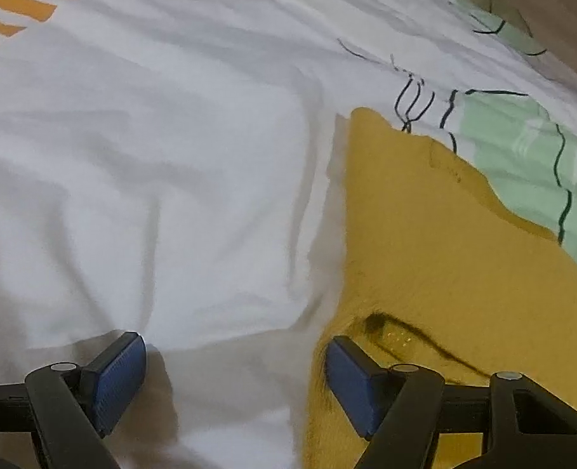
the point at 308,263 or the point at 526,166 nearer camera: point at 308,263
the point at 233,186 depth value (cm): 19.6
closest to lens, the point at 292,312 or the point at 532,269: point at 292,312
farther one between the point at 214,79 and the point at 214,459: point at 214,79
